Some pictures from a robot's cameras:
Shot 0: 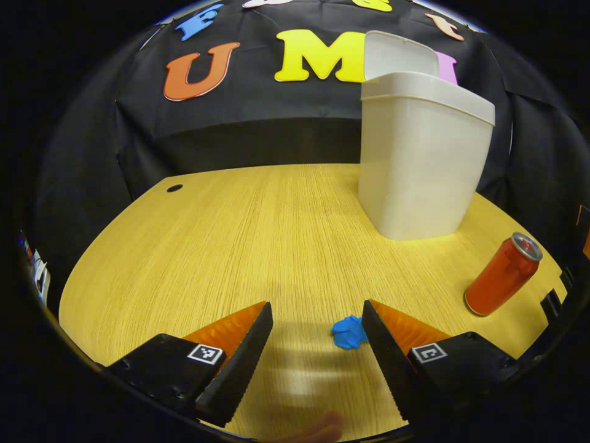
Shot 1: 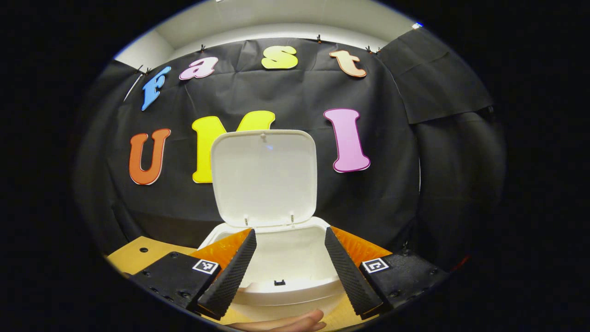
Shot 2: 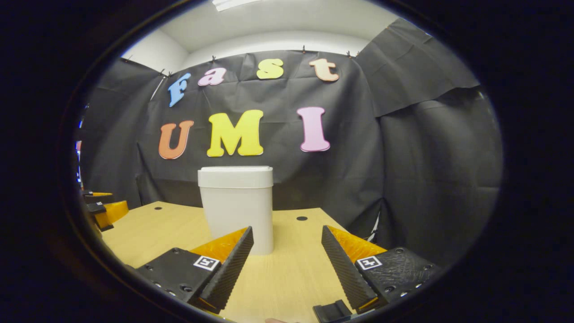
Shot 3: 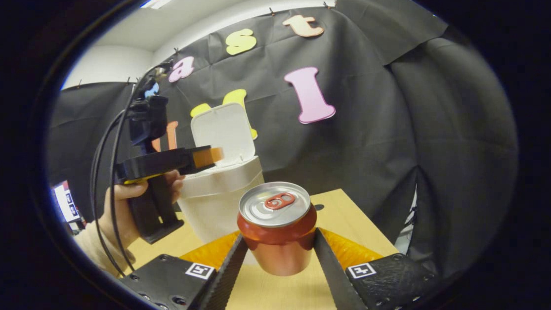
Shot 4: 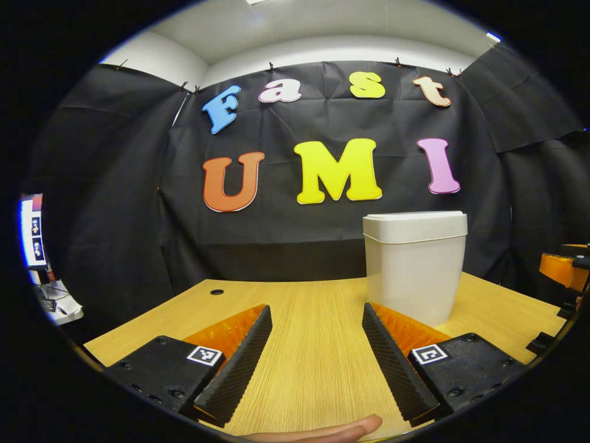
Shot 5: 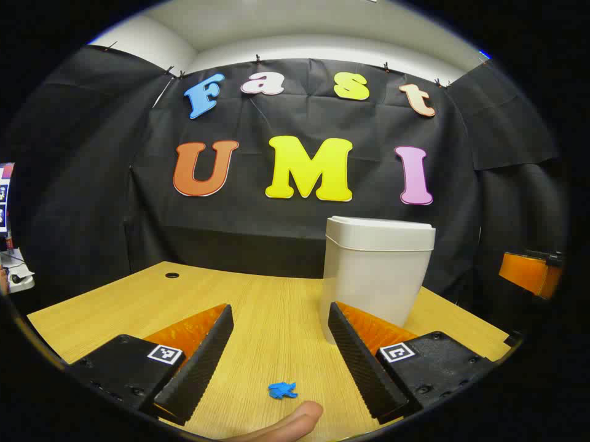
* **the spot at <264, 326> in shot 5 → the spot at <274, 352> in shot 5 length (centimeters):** 9.5
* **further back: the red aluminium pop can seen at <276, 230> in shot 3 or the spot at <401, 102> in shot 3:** spot at <401, 102> in shot 3
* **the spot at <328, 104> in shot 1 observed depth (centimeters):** 59.3
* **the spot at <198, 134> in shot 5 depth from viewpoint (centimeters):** 72.4
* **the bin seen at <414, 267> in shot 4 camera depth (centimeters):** 26.7
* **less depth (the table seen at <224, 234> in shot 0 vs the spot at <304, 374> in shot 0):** spot at <304, 374> in shot 0
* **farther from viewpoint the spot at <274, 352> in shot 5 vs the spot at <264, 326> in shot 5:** spot at <264, 326> in shot 5
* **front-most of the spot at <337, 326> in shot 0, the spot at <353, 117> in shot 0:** spot at <337, 326> in shot 0
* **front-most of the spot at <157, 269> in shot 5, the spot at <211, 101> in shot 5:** spot at <157, 269> in shot 5
